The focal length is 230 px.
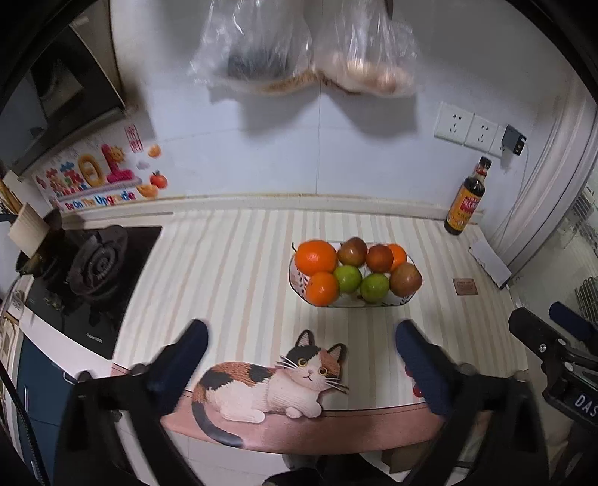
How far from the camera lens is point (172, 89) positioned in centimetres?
33.4

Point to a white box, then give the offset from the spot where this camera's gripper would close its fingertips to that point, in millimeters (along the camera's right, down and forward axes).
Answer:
(489,260), offset (528, -18, 349)

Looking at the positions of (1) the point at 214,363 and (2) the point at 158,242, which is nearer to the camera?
(1) the point at 214,363

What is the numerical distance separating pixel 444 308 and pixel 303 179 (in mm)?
448

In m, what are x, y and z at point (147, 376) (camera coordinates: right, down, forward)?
(-0.055, 0.044, 0.060)

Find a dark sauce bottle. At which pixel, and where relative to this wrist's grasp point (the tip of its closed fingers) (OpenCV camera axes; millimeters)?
(465,198), offset (420, -177, 332)

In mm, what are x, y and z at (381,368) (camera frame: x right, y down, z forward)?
(144, 205, 358)

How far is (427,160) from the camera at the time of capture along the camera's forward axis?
46.1 centimetres

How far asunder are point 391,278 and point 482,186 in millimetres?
356

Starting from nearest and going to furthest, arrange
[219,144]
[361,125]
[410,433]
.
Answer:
[410,433], [361,125], [219,144]

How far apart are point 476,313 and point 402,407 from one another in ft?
0.928

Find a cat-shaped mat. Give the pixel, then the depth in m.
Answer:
(269, 377), 0.353 m

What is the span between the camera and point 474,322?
395mm

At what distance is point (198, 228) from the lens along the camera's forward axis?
1.866 ft

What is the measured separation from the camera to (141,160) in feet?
1.552

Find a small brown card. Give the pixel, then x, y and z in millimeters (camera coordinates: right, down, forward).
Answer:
(465, 287), at (401, 82, 451)

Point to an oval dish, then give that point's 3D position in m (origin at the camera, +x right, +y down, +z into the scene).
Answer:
[353,302], at (0.103, 0.095, 0.433)

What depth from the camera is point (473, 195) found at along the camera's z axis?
442 mm

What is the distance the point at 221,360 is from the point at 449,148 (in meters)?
0.671

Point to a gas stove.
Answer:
(89, 269)

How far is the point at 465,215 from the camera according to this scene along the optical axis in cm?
49.0

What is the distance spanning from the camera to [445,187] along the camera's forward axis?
0.515m

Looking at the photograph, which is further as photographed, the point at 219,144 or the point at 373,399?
the point at 219,144
